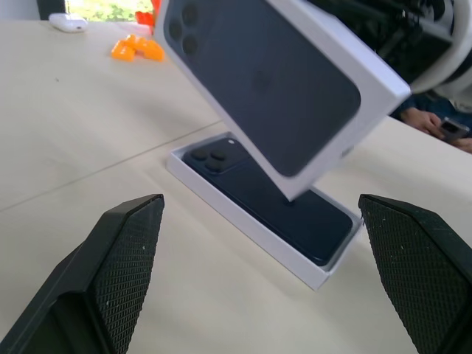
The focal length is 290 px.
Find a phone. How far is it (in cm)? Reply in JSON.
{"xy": [321, 231], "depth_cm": 24.7}
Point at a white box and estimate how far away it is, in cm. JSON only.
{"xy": [313, 274], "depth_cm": 21.5}
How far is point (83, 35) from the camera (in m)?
0.50
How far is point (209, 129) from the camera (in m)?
0.37
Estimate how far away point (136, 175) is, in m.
0.27
